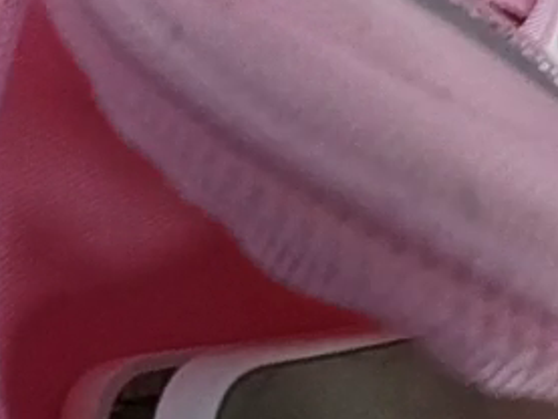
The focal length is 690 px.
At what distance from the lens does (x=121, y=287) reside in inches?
3.91

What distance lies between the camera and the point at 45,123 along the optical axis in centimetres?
9.2

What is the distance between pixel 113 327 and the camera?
0.321 feet

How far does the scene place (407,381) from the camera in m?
0.091

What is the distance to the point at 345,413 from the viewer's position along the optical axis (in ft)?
0.270

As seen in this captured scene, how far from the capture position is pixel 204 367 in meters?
0.074

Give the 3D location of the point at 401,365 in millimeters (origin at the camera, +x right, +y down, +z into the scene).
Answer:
(17, 21, 91)

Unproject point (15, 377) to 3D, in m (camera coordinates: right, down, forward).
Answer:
(-0.036, 0.022, 0.087)

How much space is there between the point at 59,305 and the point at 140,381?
19 millimetres

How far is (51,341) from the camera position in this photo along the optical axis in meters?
0.092

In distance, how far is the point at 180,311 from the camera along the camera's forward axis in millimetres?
104

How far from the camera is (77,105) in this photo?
9.4 centimetres

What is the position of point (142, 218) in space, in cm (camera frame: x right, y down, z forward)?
(-2.0, 0.1, 10.1)
